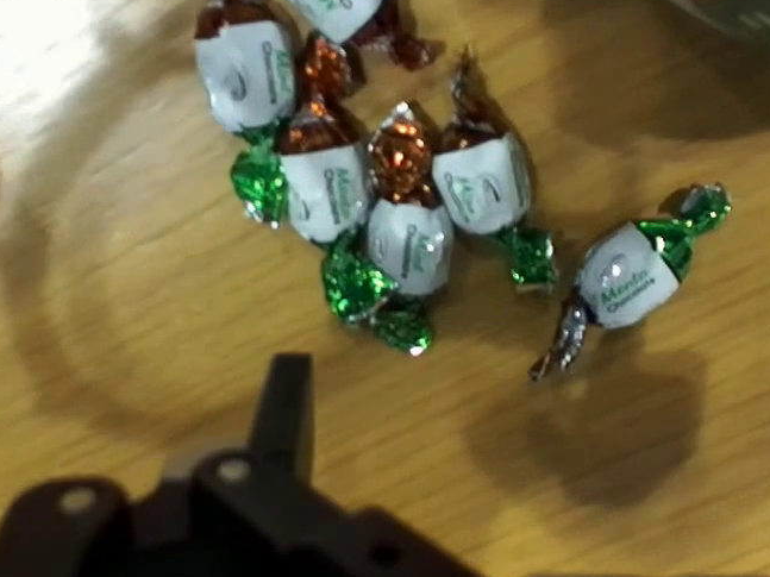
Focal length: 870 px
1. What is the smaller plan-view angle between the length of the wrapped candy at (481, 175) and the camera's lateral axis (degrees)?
63°
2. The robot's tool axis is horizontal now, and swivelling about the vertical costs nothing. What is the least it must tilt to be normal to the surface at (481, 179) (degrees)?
77°
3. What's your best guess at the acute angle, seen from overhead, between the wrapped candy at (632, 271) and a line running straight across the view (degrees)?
46°
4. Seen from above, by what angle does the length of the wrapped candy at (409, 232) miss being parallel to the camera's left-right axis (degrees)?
89°
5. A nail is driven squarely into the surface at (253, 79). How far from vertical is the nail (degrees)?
13°
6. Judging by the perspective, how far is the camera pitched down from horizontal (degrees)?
71°
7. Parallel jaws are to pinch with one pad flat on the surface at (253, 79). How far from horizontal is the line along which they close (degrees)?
77°
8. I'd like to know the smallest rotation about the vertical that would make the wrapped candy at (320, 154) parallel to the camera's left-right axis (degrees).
79°
